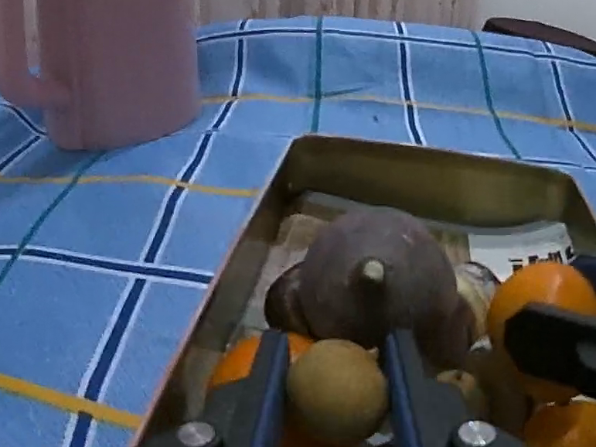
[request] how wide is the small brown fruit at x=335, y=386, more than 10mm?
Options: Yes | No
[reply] Yes
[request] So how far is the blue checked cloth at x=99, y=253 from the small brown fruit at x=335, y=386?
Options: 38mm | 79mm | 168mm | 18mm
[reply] 168mm
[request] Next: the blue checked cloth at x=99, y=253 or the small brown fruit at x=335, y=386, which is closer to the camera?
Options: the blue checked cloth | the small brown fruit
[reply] the small brown fruit
